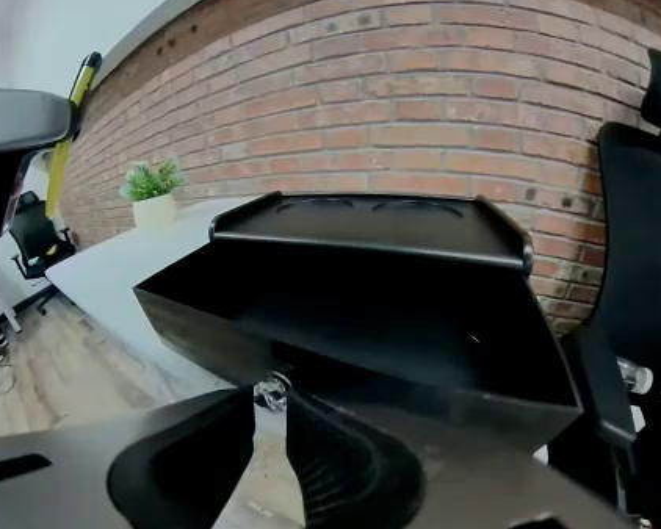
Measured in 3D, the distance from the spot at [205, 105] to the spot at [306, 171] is 46.3 centimeters.
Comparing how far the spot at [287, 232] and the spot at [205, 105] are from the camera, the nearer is the spot at [287, 232].
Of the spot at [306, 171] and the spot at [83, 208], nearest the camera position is the spot at [306, 171].
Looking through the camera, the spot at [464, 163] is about 56.9 centimeters away.
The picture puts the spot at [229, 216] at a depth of 22.3 centimeters.
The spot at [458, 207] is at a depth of 23.8 centimeters.
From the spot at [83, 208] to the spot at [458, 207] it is 255.6 centimeters.
